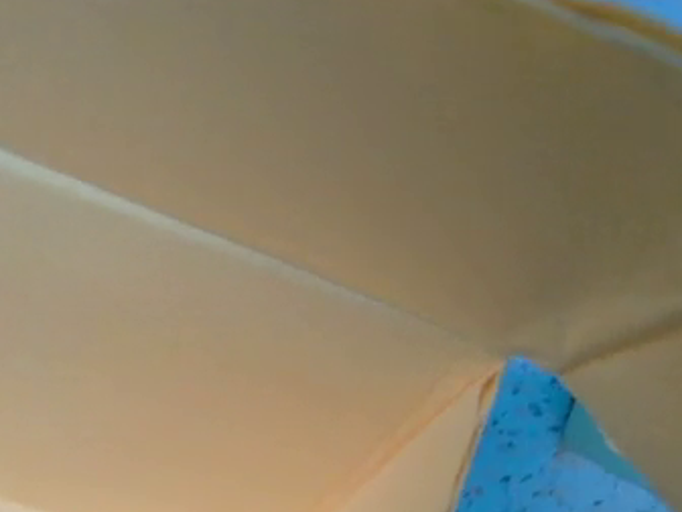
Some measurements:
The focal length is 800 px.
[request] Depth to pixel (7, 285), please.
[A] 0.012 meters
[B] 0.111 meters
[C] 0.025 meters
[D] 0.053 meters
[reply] [B]
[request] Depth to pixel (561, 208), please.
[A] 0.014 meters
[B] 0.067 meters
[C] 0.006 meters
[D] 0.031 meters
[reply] [B]
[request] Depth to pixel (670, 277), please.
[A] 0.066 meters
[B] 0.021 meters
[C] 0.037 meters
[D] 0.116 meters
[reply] [A]
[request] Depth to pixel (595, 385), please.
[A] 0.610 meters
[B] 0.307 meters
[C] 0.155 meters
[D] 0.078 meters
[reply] [D]
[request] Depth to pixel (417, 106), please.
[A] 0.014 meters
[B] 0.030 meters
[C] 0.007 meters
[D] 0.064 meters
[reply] [D]
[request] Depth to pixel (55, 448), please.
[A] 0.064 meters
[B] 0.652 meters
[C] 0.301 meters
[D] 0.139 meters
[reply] [D]
